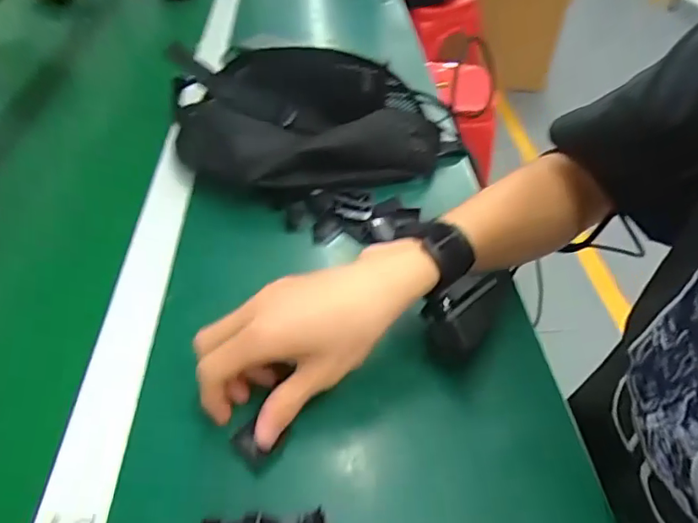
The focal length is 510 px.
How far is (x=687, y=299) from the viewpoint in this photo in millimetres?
258

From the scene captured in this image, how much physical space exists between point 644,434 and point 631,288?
236 mm

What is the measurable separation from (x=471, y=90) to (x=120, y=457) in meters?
1.384

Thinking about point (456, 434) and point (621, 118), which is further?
point (456, 434)

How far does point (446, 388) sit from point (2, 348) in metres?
0.815

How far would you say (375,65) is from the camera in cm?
54.7

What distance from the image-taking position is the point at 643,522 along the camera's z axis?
26.0cm

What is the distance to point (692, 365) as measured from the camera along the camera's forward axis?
230 mm

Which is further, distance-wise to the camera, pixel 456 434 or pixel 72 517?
pixel 456 434

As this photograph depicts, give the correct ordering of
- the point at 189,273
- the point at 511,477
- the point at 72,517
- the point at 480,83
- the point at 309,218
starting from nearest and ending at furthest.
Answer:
1. the point at 72,517
2. the point at 511,477
3. the point at 189,273
4. the point at 309,218
5. the point at 480,83

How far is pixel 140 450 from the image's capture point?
326mm

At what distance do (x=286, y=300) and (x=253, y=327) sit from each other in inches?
1.11

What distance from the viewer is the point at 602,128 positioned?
32.4 centimetres

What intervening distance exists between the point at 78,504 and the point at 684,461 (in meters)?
0.322

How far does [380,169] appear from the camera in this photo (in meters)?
0.519

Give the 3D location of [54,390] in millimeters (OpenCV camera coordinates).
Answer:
(-528, 232, 907)

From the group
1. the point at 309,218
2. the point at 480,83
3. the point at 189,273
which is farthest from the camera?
the point at 480,83

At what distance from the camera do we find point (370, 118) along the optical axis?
0.523 metres

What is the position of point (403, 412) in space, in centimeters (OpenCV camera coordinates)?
(3.7, 10.4, 35.2)

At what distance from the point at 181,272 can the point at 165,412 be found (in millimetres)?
134

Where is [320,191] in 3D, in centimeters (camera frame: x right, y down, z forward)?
(-2.8, -6.8, 49.8)

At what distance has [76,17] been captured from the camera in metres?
0.963

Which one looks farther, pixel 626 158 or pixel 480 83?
pixel 480 83
